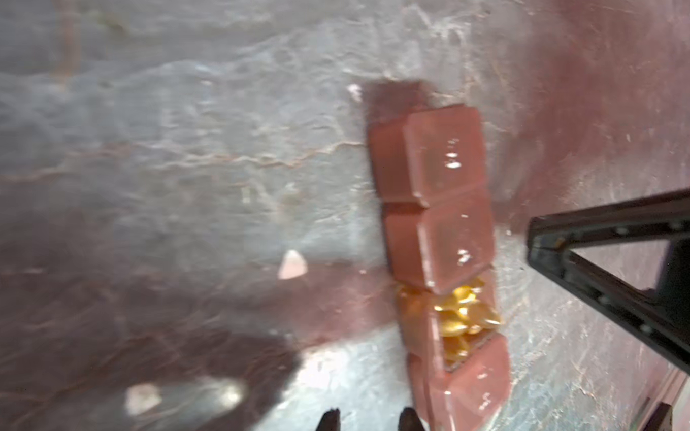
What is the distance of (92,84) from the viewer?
0.082m

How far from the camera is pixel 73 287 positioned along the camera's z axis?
0.079 meters

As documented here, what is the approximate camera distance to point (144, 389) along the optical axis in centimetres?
8.6

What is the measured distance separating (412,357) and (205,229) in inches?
3.57

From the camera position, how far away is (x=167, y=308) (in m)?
0.089

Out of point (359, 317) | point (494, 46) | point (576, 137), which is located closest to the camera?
point (359, 317)

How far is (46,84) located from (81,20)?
0.050 ft

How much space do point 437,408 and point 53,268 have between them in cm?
11.9

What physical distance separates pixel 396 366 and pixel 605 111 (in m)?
0.253

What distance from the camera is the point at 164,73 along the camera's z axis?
9.0 centimetres

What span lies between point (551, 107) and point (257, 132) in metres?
0.186

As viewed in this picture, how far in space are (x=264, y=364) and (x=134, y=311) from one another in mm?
38

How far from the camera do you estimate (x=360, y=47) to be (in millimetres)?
123

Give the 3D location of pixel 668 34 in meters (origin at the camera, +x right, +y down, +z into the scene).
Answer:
(0.345, -0.179, 0.349)

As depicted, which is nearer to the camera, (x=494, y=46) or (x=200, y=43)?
(x=200, y=43)

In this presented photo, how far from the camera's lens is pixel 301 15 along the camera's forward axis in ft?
0.361

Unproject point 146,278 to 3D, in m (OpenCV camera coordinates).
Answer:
(-0.048, 0.015, 0.087)

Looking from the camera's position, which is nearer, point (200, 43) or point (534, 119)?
point (200, 43)

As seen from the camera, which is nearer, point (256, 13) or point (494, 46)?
point (256, 13)

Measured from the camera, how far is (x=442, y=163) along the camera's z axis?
0.113 metres

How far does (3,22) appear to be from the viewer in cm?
7.4

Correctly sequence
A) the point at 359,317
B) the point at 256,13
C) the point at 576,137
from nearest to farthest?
the point at 256,13
the point at 359,317
the point at 576,137

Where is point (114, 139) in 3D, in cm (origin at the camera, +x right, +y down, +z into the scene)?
(-5.2, -1.6, 8.4)
